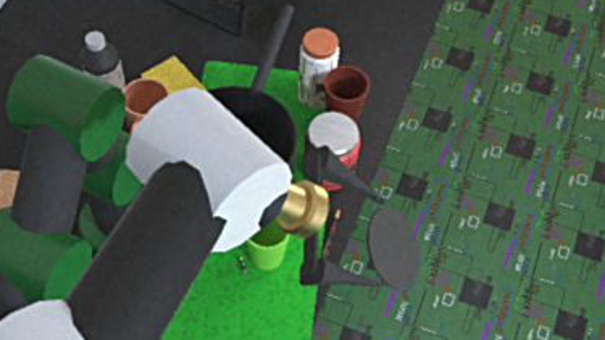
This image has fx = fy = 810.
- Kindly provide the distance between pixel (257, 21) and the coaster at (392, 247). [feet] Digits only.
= 2.4
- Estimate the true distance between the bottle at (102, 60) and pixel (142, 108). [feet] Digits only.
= 0.3
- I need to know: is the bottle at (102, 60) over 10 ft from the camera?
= Nope.
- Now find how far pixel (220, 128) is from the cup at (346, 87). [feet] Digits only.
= 2.2
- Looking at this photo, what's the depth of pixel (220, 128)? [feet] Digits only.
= 2.5
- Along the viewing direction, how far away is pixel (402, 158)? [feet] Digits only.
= 8.0
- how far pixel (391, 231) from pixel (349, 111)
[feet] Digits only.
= 1.4
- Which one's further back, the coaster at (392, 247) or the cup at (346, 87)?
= cup
